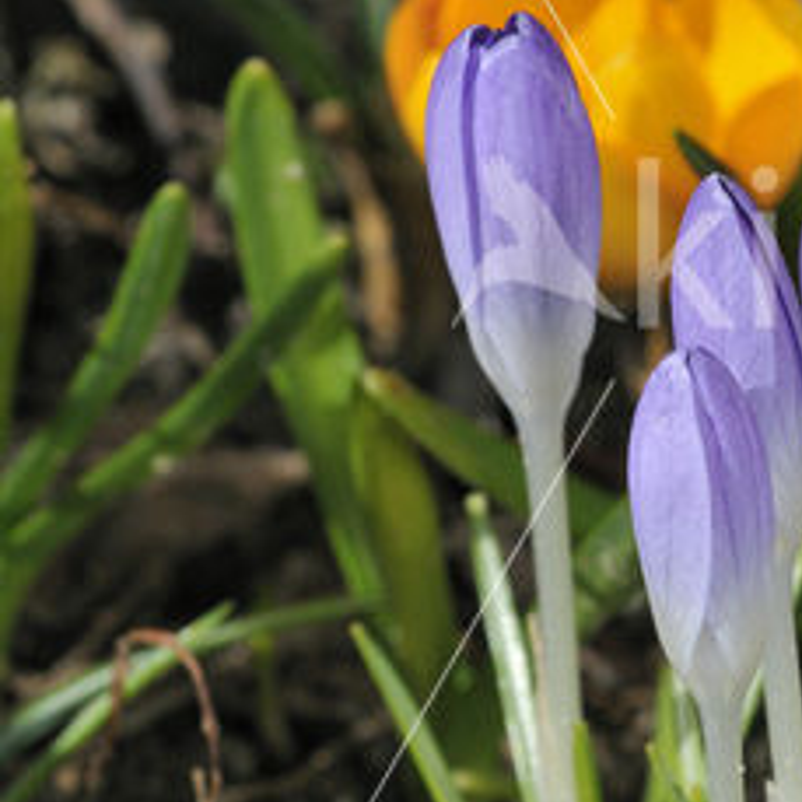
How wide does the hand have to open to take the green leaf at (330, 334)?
Measured across, the green leaf at (330, 334) comes to 10 millimetres.
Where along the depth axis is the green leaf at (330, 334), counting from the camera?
In camera coordinates, the green leaf at (330, 334) has a depth of 448 millimetres.
